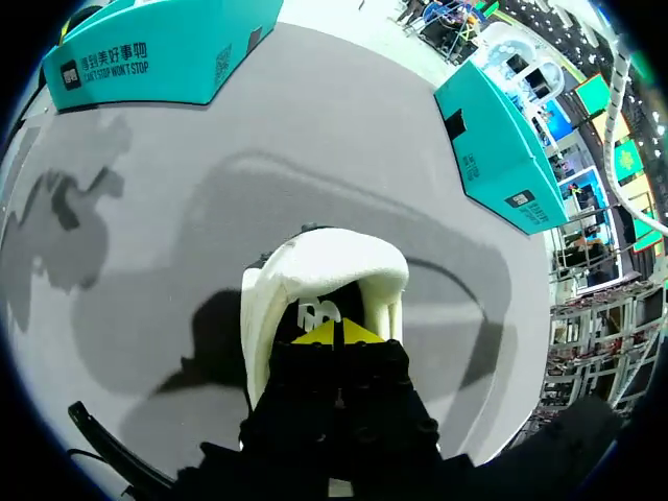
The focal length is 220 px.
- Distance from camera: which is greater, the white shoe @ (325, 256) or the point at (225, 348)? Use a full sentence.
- Between the white shoe @ (325, 256) and the point at (225, 348), the object deeper in the scene is the point at (225, 348).
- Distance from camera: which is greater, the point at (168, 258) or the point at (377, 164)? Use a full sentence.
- Between the point at (168, 258) and the point at (377, 164), the object deeper in the scene is the point at (377, 164).
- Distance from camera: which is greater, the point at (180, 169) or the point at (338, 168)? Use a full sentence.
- Between the point at (180, 169) and the point at (338, 168), the object deeper in the scene is the point at (338, 168).
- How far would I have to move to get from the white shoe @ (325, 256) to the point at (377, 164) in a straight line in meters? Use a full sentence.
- The white shoe @ (325, 256) and the point at (377, 164) sit about 0.193 metres from each other.
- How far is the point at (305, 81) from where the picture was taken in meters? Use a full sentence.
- The estimated depth of the point at (305, 81) from the camera is 0.255 metres.
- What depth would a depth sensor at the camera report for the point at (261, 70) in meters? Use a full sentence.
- In this image, the depth of the point at (261, 70) is roughly 0.232 metres.
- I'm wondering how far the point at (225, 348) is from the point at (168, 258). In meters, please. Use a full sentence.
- A string stretched from the point at (168, 258) to the point at (225, 348) would measure 0.086 metres.
